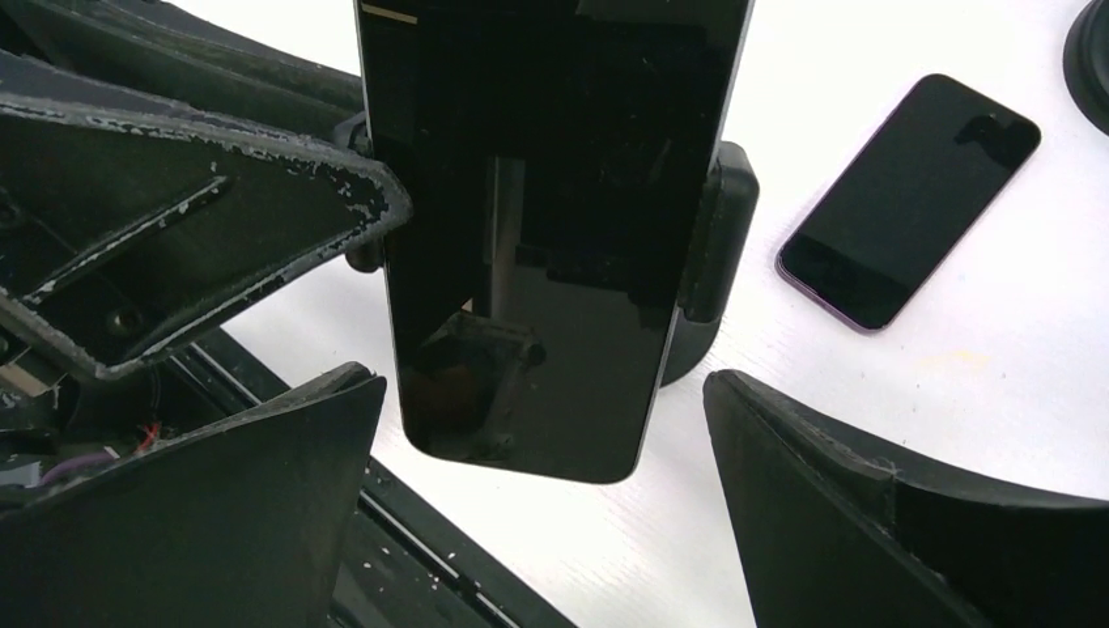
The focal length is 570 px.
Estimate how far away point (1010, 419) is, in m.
0.294
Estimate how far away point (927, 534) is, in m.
0.064
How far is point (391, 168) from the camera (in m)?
0.117
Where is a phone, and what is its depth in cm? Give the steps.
Position in the image: (952, 144)
Endpoints: (821, 303), (989, 99)
Apparent size = sqrt((989 - 821)^2 + (303 - 99)^2) = 264 px
Physical size: about 14.8 cm
Depth = focal length * physical size / apparent size = 570 * 14.8 / 264 = 32.0 cm
